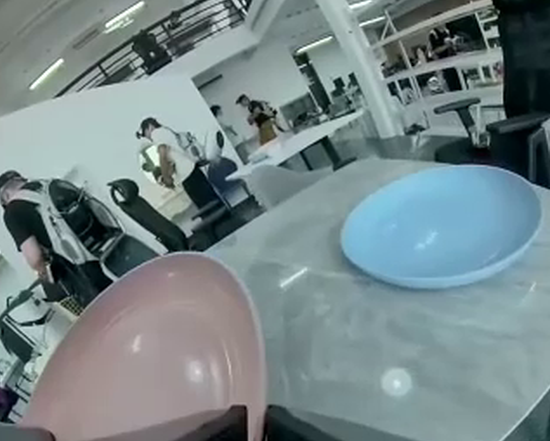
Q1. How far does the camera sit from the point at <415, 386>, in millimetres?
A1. 172

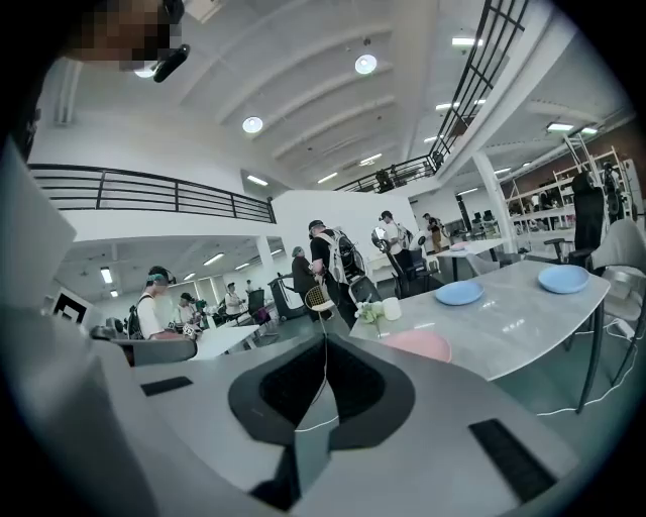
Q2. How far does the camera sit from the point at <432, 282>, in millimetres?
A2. 1695

